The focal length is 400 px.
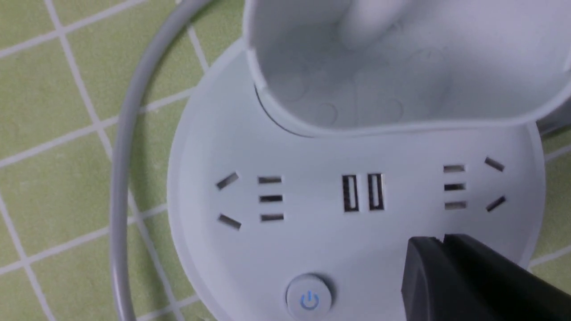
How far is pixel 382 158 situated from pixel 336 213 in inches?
0.95

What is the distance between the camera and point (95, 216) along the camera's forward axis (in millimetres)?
159

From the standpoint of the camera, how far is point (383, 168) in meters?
0.14

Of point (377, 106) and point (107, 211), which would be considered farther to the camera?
point (107, 211)

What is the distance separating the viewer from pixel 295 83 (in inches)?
5.18

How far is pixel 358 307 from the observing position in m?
0.14

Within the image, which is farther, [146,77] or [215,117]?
[146,77]

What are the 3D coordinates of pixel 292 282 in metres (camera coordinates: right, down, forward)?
(0.002, 0.039, 0.135)

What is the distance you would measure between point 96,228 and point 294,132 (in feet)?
0.29

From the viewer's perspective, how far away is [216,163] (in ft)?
0.43

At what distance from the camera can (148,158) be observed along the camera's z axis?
0.521 ft

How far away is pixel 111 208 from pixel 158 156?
0.03 metres

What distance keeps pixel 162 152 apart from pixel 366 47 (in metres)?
0.09

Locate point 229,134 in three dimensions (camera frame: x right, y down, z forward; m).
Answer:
(-0.019, -0.010, 0.131)

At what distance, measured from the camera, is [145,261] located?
0.16 meters

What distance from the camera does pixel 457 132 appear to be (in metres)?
0.14

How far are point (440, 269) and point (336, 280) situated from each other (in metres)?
0.05

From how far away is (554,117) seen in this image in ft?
0.54

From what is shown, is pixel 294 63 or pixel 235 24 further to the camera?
pixel 235 24

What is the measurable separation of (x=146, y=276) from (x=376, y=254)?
3.60 inches

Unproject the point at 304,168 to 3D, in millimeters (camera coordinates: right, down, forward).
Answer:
(6, 1, 133)
